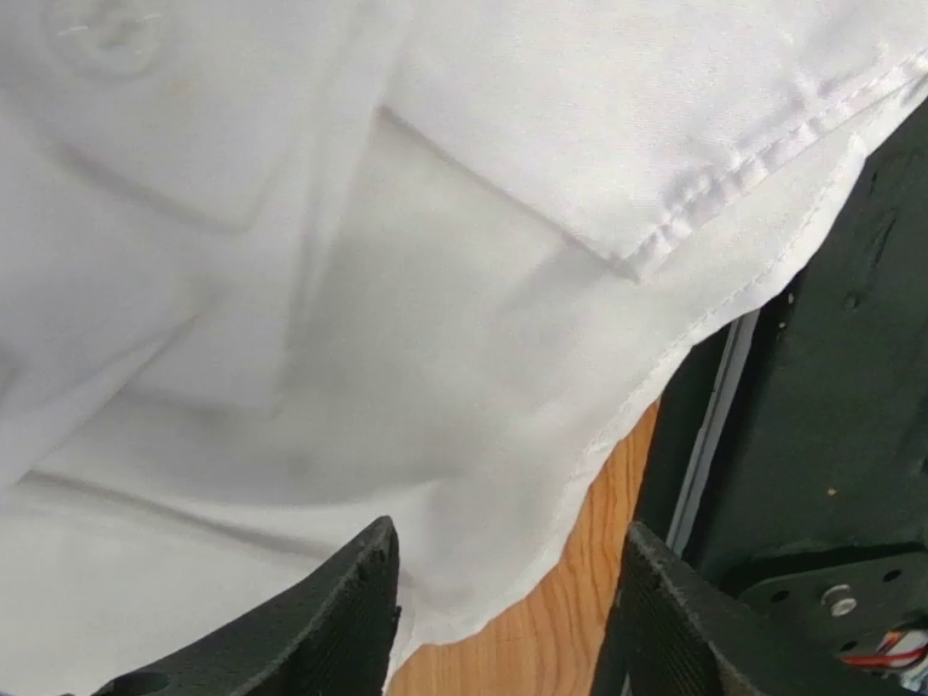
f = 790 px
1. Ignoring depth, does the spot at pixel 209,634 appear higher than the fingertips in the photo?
No.
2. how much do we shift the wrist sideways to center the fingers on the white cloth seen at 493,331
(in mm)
Left: 4 mm.
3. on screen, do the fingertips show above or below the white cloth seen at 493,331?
Below.
